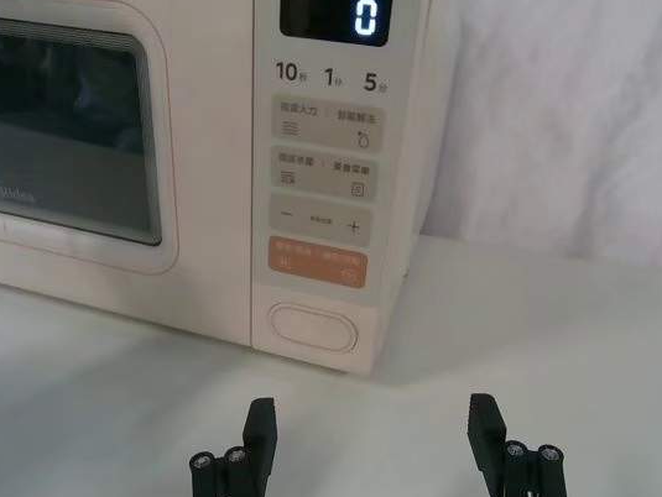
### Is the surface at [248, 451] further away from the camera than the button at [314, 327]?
No

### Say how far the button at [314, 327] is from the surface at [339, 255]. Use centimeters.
I get 5.3cm.

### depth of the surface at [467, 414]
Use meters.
About 0.301m.

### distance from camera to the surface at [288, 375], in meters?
Its depth is about 0.321m.

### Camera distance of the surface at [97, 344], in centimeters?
Roughly 33.3cm from the viewpoint.

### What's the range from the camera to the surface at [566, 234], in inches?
It's 22.7in away.

